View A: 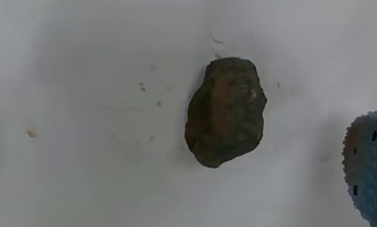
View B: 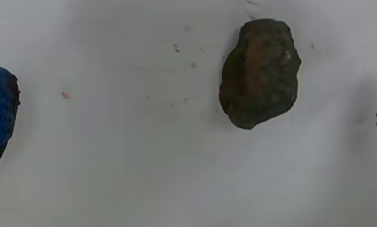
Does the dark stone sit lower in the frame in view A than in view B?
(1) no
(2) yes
(2) yes
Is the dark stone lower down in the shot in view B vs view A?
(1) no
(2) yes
(1) no
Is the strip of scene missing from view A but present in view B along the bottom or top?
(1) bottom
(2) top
(1) bottom
